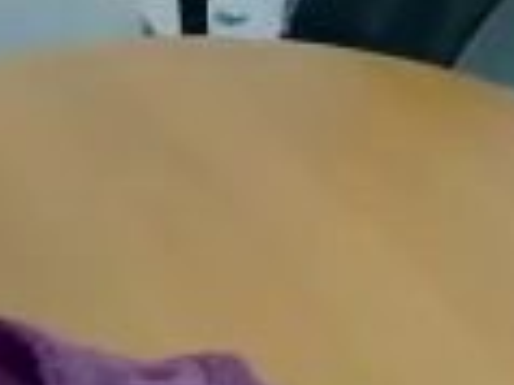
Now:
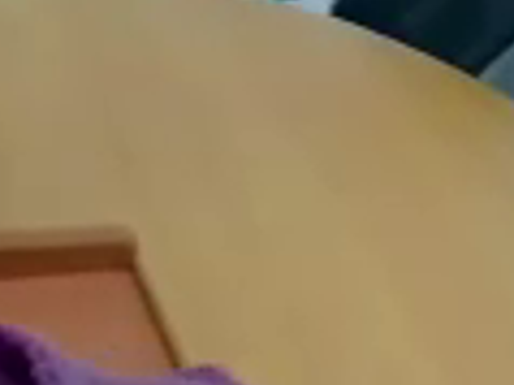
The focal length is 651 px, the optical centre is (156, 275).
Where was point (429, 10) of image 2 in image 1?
[388, 9]
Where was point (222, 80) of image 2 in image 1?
[232, 138]
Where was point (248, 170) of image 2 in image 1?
[292, 236]
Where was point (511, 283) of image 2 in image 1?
out of view
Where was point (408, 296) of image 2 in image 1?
[492, 336]
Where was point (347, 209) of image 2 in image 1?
[402, 254]
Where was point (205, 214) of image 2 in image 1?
[267, 298]
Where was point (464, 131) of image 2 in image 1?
[477, 134]
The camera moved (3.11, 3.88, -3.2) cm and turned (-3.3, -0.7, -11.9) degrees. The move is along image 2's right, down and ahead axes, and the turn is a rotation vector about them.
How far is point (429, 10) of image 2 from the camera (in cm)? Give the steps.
In image 1: (388, 9)
Lens distortion: too large to triangulate
Depth ≈ 110.4 cm
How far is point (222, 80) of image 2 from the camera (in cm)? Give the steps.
In image 1: (232, 138)
Lens distortion: small
Without the rotation = (232, 138) rotated by (3.3, 0.7, 11.9) degrees = (272, 118)
Parallax in x = 272 - 222 = 50 px
Pixels from centre = 272 - 156 = 116 px
Depth = (focal length · move right - pixels from centre · move ahead) / parallax = (651 · 3.11 - 116 · (-3.2)) / 50 = (2024.61 - (-371.2)) / 50 = 2395.81 / 50 = 47.9 cm
